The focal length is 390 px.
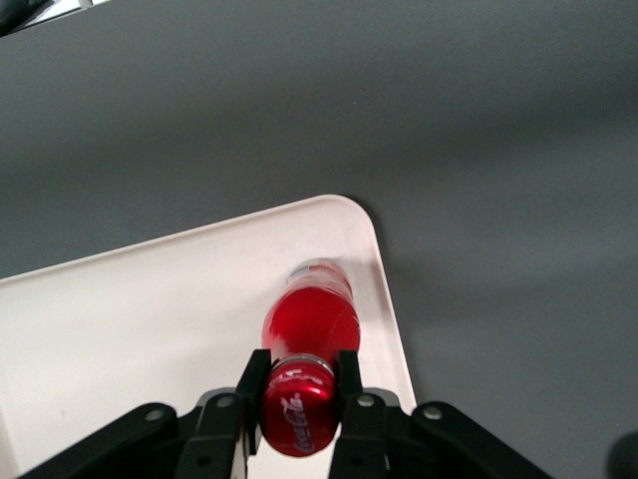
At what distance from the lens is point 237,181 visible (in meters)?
0.306

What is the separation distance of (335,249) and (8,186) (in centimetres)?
28.5

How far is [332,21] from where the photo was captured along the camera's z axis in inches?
11.43

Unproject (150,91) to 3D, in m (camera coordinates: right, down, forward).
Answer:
(-0.140, -0.120, 0.308)

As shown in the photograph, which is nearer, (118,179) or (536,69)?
(536,69)

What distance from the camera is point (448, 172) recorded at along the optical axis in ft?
0.954

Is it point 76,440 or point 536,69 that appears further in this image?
point 76,440

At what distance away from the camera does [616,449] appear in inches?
11.60

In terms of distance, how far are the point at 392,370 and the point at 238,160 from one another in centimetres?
20.7

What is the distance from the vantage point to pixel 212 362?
319 millimetres

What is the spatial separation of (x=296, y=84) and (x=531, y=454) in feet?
1.132

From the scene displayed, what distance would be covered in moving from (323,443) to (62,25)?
0.371m

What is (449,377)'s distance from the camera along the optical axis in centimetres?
30.3

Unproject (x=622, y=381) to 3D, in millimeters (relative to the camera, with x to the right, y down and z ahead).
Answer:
(228, 108, 290)

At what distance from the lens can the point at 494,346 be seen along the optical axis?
297mm

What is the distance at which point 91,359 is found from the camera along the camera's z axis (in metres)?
0.329
